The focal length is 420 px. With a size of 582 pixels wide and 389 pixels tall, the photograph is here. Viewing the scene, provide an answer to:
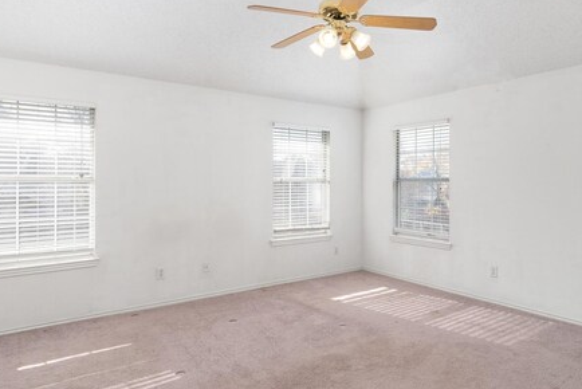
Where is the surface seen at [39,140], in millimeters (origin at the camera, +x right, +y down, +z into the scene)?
(-2307, -508, 4048)

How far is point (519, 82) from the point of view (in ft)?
13.5

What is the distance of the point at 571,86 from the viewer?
3691 millimetres

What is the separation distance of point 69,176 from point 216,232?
162 cm

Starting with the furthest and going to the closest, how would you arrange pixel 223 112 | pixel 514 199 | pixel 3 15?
1. pixel 223 112
2. pixel 514 199
3. pixel 3 15

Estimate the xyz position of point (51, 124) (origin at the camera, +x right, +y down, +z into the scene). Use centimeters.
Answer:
(-223, -67, 409)

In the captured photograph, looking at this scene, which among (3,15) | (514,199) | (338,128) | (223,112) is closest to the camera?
(3,15)

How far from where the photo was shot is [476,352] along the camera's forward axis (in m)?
3.22

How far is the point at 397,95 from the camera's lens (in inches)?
210

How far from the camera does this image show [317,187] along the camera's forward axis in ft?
19.2

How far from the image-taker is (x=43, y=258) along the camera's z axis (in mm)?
4098

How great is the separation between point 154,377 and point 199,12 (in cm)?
286

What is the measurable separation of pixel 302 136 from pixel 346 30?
3333 mm

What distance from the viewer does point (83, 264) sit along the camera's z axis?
4.23m

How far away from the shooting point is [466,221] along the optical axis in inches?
185

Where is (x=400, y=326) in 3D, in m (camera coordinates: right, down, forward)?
(1.02, 1.22, 3.83)

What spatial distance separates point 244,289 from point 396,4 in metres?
3.57

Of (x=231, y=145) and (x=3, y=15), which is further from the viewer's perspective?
(x=231, y=145)

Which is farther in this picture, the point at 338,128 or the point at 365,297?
the point at 338,128

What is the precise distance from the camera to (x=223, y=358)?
128 inches

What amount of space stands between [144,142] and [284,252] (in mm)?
2205

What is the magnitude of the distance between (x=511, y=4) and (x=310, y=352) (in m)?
3.23
